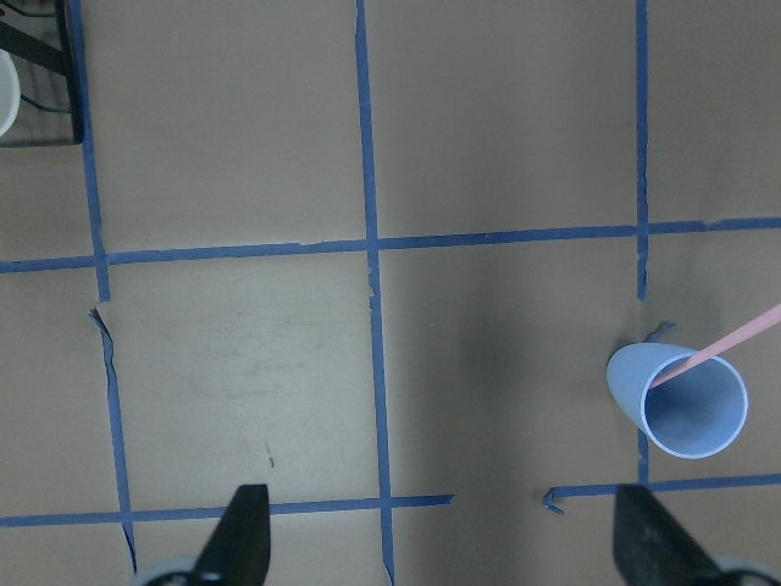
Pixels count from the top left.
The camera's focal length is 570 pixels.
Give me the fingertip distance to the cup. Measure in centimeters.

39.7

